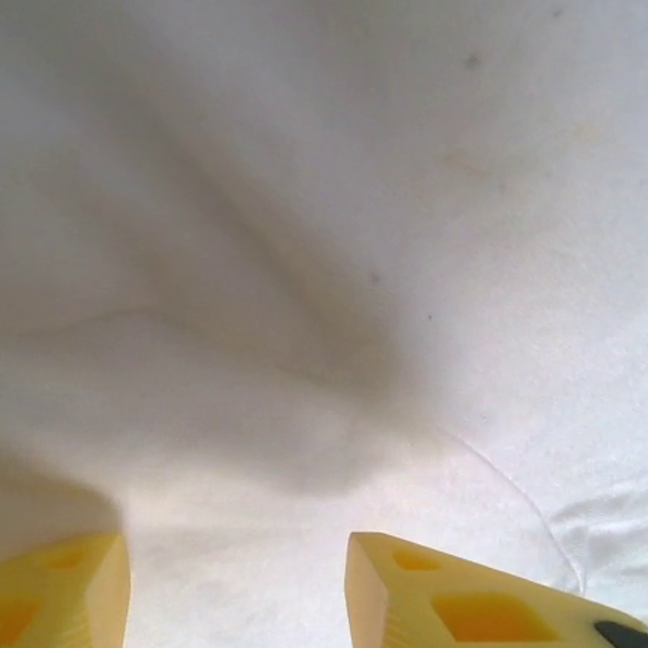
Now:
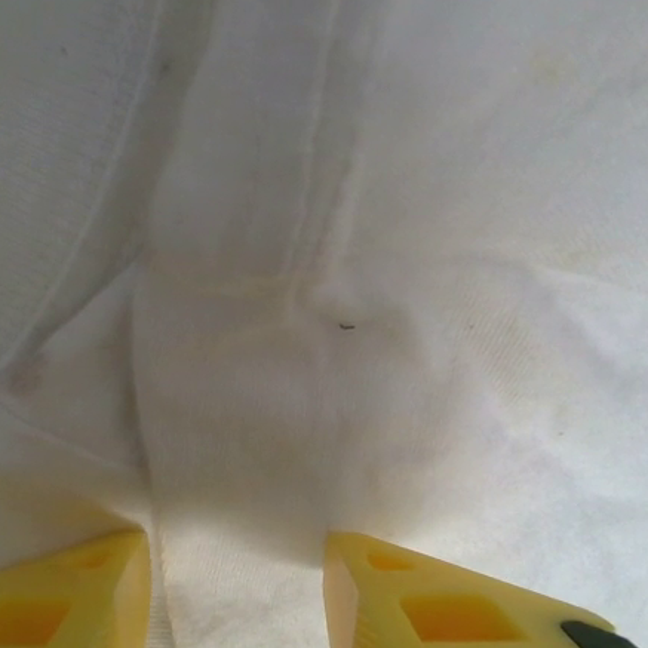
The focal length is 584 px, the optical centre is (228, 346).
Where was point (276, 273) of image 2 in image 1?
out of view
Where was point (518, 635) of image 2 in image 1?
on the gripper
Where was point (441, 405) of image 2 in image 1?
out of view
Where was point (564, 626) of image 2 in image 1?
on the gripper
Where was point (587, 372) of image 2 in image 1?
[116, 395]
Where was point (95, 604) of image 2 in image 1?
on the gripper
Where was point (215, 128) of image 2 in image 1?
out of view
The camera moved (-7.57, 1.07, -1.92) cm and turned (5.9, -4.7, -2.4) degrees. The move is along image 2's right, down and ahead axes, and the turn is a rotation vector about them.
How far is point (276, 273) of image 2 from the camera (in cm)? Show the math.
Match in image 1: out of view, so can't triangulate
Depth by eye: about 8.0 cm
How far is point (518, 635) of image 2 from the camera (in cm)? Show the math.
Match in image 1: it moves with the camera, so can't triangulate
Depth by eye: about 6.1 cm
